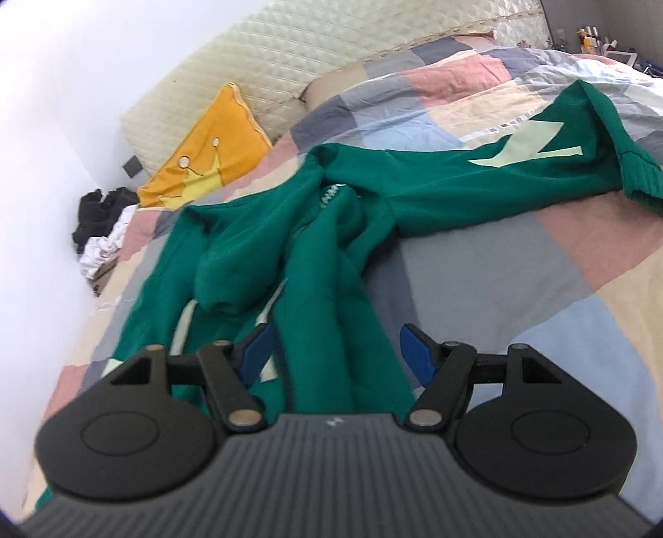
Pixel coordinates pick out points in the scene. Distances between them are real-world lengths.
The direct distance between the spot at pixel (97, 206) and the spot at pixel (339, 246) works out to 58 inches.
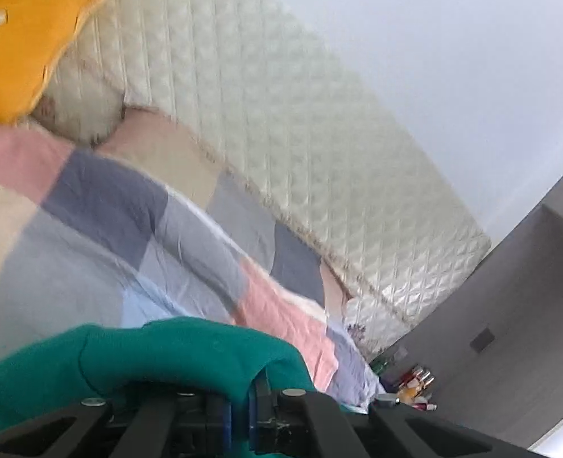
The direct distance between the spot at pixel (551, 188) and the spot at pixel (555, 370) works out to 24 inches.
